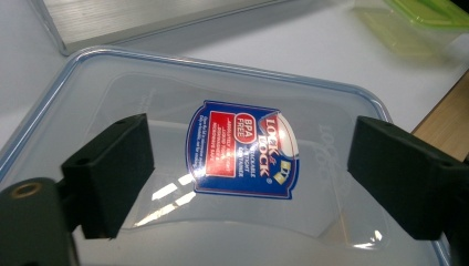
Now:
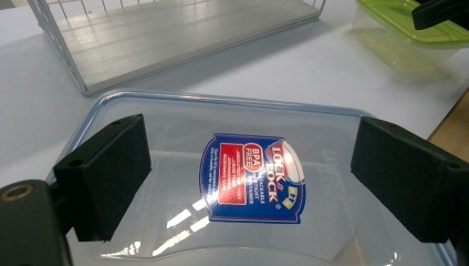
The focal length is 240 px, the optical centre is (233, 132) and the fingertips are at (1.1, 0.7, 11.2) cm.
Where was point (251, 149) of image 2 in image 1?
[243, 119]
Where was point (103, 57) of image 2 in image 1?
[84, 13]
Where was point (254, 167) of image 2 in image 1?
[246, 139]
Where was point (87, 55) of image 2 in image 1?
[66, 10]
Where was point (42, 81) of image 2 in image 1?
[11, 34]
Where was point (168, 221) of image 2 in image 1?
[152, 193]
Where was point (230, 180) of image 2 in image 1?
[219, 150]
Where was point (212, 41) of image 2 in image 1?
[207, 6]
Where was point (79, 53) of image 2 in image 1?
[56, 7]
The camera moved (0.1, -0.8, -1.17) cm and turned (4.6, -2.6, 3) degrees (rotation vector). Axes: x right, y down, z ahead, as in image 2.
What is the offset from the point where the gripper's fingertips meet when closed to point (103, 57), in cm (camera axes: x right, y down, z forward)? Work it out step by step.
Match in image 1: (84, 13)
Lens distortion: small
Corrected for the turn = (84, 13) rotated by (-4.6, 2.6, -3) degrees = (98, 46)
Parallax in y = 46 - 57 = -11 px
Pixels from centre = 46 - 132 = -86 px
Depth = (focal length * move down - pixels from centre * move ahead) / parallax = (240 * (-0.8) - (-86) * (-1.17)) / (-11) = (-192 - 100.62) / (-11) = -292.62 / (-11) = 26.6 cm
Right of the camera = (x - centre x) * depth / focal length = (103 - 233) * 26.6 / 240 = -14.4 cm
Down from the camera = (y - centre y) * depth / focal length = (57 - 132) * 26.6 / 240 = -8.3 cm
From the fingertips = (right, down, depth) - fingertips = (-14.4, -8.3, 26.6) - (1.1, 0.7, 11.2) = (-15.5, -9.0, 15.4) cm
Between the fingers? no
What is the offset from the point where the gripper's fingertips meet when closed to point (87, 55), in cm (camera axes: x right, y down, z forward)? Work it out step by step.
Match in image 1: (66, 10)
Lens distortion: small
Corrected for the turn = (66, 10) rotated by (-4.6, 2.6, -3) degrees = (82, 44)
Parallax in y = 44 - 55 = -11 px
Pixels from centre = 44 - 132 = -88 px
Depth = (focal length * move down - pixels from centre * move ahead) / parallax = (240 * (-0.8) - (-88) * (-1.17)) / (-11) = (-192 - 102.96) / (-11) = -294.96 / (-11) = 26.8 cm
Right of the camera = (x - centre x) * depth / focal length = (87 - 233) * 26.8 / 240 = -16.3 cm
Down from the camera = (y - centre y) * depth / focal length = (55 - 132) * 26.8 / 240 = -8.6 cm
From the fingertips = (right, down, depth) - fingertips = (-16.3, -8.6, 26.8) - (1.1, 0.7, 11.2) = (-17.4, -9.3, 15.6) cm
Between the fingers? no
